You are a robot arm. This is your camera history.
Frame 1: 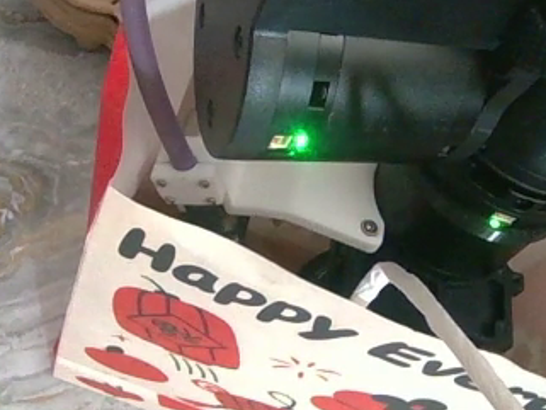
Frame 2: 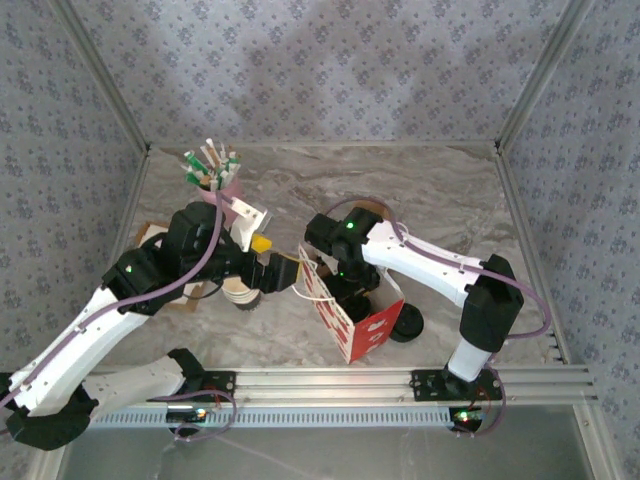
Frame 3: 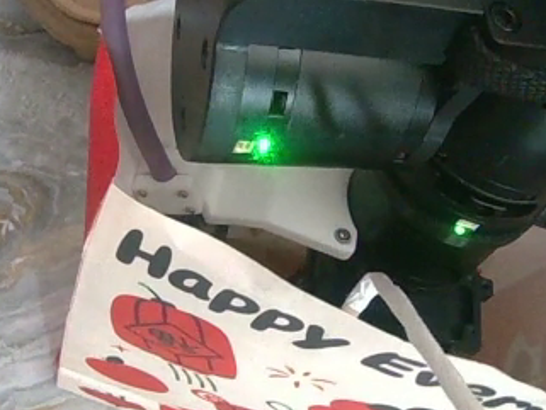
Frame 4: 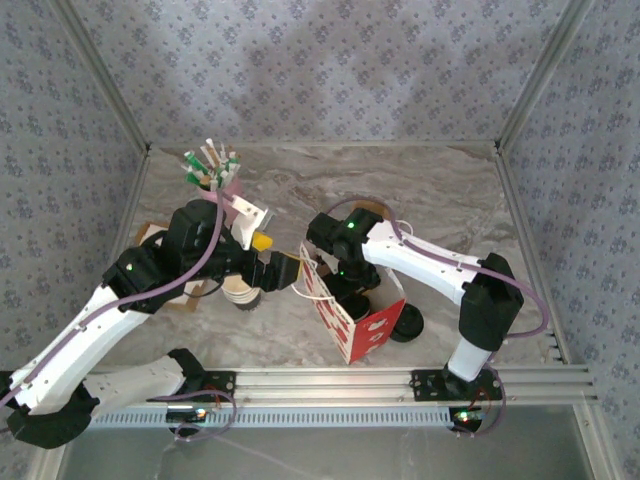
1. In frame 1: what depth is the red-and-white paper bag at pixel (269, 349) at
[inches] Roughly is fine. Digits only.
9
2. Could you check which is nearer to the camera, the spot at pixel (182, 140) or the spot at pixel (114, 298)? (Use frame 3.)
spot at pixel (182, 140)
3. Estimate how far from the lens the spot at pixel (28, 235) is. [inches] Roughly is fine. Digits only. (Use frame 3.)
16
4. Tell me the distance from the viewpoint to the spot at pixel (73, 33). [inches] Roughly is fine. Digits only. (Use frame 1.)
17
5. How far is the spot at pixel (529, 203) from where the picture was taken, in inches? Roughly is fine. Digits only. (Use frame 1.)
7
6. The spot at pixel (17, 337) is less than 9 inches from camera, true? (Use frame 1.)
No.
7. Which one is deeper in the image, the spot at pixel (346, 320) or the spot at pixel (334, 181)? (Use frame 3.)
spot at pixel (334, 181)
